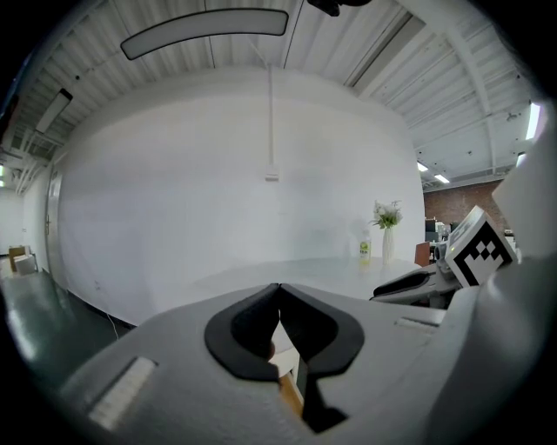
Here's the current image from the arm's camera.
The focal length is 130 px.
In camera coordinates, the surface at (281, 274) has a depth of 0.701 m.
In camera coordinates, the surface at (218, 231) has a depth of 0.780 m.
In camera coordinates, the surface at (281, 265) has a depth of 0.834 m.
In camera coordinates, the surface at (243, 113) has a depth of 0.819 m.
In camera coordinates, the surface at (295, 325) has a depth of 0.083 m.
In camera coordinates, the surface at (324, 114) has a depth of 0.935 m.
